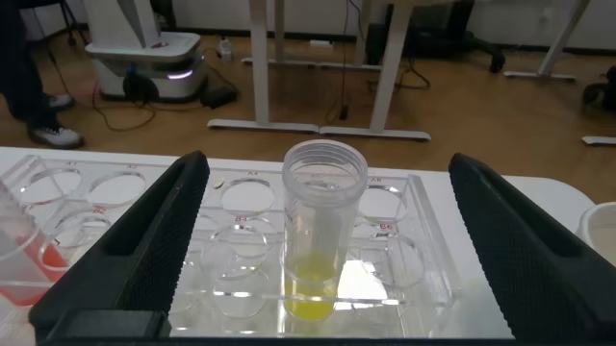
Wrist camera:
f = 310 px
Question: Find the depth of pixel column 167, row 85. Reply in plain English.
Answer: I'd say 5.8 ft.

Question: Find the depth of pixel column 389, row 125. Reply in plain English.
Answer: I'd say 5.8 ft.

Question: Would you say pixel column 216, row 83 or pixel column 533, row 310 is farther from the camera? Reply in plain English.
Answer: It's pixel column 216, row 83.

